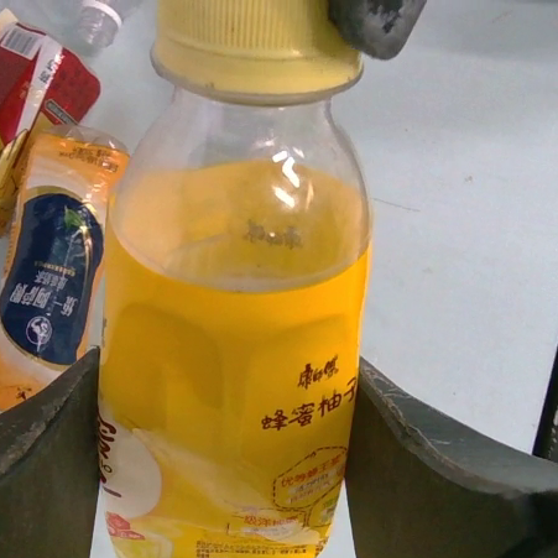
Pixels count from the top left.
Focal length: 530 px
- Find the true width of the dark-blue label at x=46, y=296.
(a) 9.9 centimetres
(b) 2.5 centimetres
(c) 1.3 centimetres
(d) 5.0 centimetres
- (d)
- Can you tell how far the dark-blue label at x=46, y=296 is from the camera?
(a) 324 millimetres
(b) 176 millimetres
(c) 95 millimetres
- (a)
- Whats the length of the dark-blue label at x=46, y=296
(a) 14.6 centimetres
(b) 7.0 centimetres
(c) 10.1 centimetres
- (c)
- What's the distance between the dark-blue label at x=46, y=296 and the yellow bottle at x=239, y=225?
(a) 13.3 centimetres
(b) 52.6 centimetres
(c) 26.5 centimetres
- (c)
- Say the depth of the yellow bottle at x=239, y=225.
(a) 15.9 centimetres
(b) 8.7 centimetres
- (b)
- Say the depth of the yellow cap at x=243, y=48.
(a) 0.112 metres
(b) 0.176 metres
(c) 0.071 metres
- (c)
